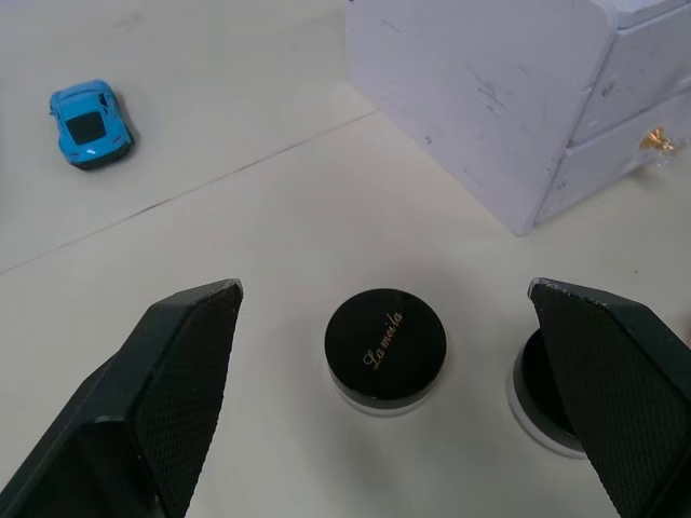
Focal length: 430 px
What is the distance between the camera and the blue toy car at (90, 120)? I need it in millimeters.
289 millimeters
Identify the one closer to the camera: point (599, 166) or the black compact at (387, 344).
the black compact at (387, 344)
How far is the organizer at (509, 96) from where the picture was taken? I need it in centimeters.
19.9 centimeters
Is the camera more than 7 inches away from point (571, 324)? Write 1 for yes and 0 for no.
0
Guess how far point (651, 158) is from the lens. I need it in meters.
0.260 meters
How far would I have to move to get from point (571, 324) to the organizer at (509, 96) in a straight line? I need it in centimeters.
14.8 centimeters
